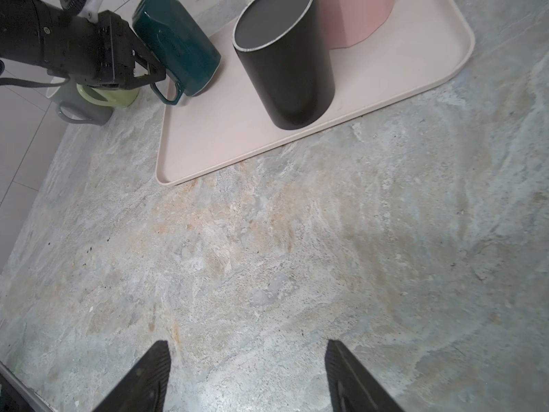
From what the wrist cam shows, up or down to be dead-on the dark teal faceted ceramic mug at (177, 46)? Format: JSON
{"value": "up"}
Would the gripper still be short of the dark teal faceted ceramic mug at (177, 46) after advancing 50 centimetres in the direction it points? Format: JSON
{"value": false}
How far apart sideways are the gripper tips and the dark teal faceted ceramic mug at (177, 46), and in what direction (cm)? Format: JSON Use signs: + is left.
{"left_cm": 10.6}
